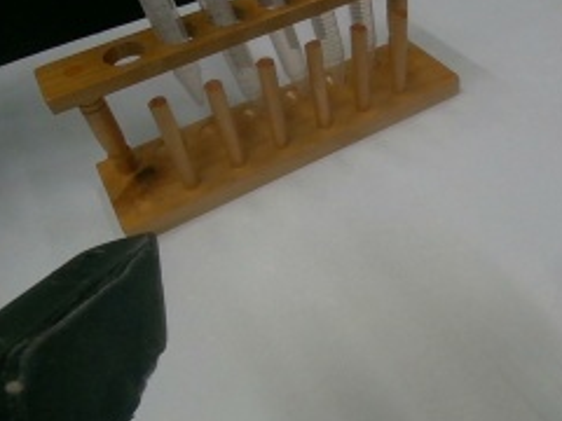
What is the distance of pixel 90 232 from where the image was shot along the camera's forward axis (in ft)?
1.062

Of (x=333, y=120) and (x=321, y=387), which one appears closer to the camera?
(x=321, y=387)

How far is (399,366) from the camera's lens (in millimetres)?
228

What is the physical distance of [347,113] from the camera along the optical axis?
33.3 centimetres

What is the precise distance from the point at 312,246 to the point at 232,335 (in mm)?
65

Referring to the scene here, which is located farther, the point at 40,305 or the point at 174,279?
the point at 174,279

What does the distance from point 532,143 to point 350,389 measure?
7.78 inches

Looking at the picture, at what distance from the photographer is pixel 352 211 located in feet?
0.972

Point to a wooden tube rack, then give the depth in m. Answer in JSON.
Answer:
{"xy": [251, 155], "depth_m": 0.322}

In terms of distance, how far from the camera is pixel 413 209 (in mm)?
289

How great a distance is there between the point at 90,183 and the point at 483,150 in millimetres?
256

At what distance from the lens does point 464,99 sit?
1.139 ft

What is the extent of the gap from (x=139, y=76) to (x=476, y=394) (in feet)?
0.746

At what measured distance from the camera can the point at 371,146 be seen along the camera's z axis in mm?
332

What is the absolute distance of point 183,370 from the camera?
24.8 centimetres

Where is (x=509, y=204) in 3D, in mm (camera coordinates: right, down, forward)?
(132, -4, 278)

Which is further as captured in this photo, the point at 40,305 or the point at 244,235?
the point at 244,235

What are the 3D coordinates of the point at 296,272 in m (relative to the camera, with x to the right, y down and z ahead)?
(0.009, 0.033, 0.275)
